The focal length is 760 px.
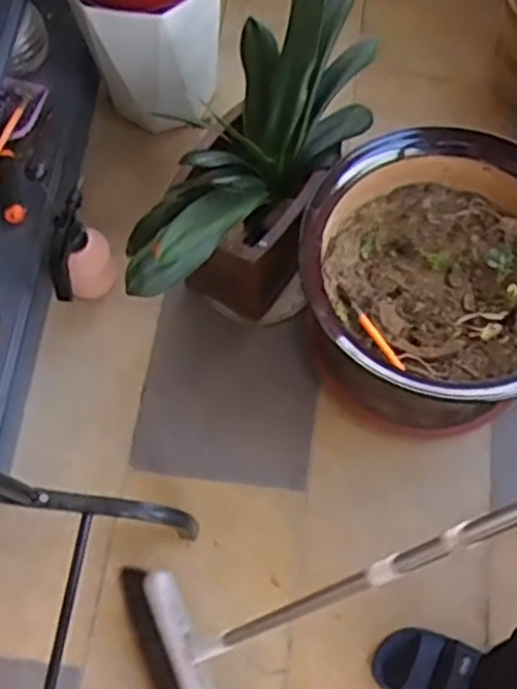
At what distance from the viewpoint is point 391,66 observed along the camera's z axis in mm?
1514

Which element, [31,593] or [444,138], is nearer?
[444,138]

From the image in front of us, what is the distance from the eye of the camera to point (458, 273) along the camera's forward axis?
1172 millimetres

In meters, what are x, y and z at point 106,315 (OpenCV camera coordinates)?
(-0.249, -0.049, 1.265)

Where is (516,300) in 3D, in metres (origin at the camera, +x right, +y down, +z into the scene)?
(0.388, -0.066, 1.127)

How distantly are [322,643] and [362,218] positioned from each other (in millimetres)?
648

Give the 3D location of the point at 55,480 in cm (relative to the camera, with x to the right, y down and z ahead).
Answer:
(-32.1, 21.4, 122.7)

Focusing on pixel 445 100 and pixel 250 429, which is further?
pixel 445 100

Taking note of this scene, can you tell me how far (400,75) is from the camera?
4.988 feet

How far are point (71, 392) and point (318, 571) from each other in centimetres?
48.6

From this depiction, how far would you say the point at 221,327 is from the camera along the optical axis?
130.6 centimetres

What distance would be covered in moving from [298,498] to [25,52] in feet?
2.892

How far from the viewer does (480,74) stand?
59.28 inches

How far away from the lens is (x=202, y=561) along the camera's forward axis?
1.186m

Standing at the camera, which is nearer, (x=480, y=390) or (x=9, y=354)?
(x=480, y=390)

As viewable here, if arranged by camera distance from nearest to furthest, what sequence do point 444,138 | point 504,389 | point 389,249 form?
point 504,389, point 444,138, point 389,249

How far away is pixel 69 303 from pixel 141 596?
0.486 m

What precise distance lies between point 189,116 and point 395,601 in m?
0.874

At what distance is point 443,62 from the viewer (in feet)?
4.932

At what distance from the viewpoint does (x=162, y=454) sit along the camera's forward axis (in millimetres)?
1236

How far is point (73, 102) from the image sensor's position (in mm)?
1353

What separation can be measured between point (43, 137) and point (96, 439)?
527 millimetres

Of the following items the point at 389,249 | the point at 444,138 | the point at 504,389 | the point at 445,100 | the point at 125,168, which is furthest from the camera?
the point at 445,100
